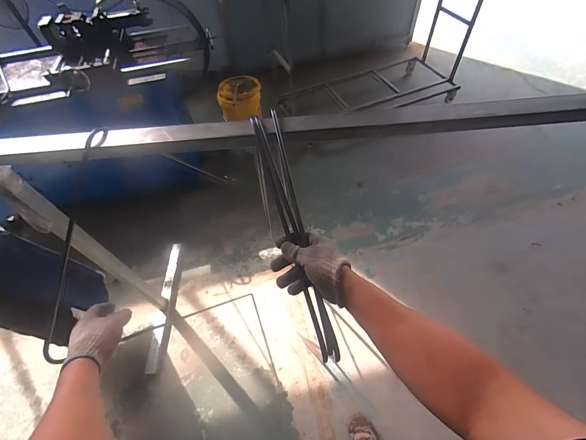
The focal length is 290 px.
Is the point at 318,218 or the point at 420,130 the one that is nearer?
the point at 420,130

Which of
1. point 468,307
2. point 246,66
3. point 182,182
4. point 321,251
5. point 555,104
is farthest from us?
point 246,66

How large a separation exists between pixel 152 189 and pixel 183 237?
372mm

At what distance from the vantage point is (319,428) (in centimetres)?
127.4

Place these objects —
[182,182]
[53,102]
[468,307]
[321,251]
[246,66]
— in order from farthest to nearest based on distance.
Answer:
[246,66]
[182,182]
[468,307]
[53,102]
[321,251]

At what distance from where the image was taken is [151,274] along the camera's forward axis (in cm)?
174.4

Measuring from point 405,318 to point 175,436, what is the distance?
54.18 inches

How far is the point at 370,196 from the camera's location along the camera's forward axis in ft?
6.948

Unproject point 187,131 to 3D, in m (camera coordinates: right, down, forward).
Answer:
(-0.239, -0.201, 0.668)

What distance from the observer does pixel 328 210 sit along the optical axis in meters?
1.932

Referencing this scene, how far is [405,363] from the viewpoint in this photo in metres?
0.408

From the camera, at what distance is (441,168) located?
2.071 meters

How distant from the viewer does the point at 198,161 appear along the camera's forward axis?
7.000 ft

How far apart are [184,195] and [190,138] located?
4.294 feet

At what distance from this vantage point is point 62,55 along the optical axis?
1.469 meters

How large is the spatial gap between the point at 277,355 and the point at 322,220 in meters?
0.862

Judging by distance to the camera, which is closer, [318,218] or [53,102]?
[53,102]

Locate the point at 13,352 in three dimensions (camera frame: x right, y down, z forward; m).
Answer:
(-1.435, 0.679, 1.504)

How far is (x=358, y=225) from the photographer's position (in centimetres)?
182.8

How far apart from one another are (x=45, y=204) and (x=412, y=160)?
80.57 inches

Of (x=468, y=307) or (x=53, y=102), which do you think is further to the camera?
(x=468, y=307)

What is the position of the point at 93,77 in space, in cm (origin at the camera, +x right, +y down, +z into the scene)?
(-94.4, -67.3, 138.6)

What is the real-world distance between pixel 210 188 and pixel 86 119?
30.11 inches
